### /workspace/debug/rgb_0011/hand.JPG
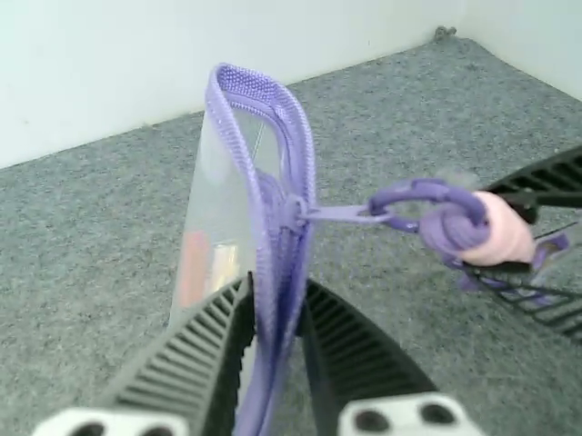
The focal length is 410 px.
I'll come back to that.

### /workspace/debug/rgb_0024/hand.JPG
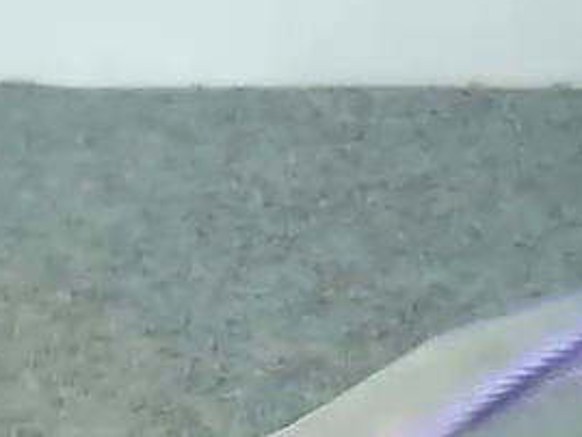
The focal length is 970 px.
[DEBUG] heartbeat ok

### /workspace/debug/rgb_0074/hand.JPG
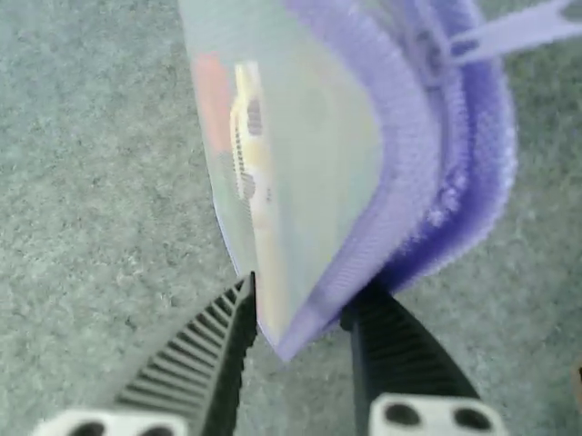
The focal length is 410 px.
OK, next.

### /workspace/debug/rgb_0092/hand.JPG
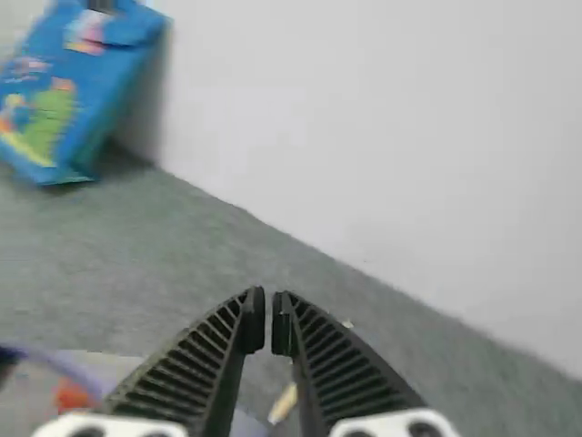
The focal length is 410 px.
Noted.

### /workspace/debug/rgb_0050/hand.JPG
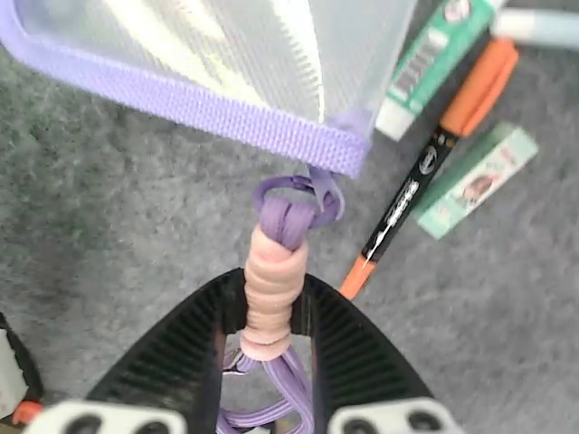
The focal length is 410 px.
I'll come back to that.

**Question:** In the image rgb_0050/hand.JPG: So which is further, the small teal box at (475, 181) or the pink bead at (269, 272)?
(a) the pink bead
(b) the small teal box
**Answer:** (b)

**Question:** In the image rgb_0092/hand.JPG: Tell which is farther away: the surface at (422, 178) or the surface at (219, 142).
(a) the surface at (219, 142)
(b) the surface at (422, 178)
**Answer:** (a)

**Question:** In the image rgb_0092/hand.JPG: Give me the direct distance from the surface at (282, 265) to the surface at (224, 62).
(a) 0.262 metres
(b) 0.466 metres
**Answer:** (a)

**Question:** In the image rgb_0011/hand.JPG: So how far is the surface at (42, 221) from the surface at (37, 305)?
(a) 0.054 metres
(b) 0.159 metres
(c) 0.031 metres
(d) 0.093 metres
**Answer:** (d)

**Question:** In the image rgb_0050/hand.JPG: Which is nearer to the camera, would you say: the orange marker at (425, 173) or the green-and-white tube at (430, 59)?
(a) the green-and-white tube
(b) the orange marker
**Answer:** (a)

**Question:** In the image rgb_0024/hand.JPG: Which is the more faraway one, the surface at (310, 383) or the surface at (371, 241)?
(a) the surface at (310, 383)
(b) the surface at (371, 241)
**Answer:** (b)

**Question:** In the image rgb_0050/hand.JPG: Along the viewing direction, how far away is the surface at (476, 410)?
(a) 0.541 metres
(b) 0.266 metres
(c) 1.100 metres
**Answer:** (b)

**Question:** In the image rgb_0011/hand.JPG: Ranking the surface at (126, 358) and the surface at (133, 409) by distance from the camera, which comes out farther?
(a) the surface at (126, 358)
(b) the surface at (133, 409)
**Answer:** (a)

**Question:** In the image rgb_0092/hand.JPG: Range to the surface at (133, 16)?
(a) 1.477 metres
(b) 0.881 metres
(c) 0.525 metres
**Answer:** (c)

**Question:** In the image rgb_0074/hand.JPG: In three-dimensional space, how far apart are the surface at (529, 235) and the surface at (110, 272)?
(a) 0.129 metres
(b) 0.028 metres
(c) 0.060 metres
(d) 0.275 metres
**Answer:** (d)

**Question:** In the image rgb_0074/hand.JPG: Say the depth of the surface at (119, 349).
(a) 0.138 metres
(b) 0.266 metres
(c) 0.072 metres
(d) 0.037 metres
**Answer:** (b)

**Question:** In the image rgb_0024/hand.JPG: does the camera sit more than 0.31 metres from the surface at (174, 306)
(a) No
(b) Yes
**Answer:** (b)

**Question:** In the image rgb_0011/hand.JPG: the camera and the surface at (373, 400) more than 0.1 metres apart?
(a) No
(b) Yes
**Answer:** (a)

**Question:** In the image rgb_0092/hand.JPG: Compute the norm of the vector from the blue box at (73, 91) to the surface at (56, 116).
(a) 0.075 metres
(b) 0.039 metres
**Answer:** (b)

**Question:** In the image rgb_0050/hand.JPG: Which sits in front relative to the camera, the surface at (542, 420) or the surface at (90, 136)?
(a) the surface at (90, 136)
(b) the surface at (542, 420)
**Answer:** (a)

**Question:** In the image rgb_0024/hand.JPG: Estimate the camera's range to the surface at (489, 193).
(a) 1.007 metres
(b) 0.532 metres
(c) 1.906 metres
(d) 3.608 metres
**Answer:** (b)

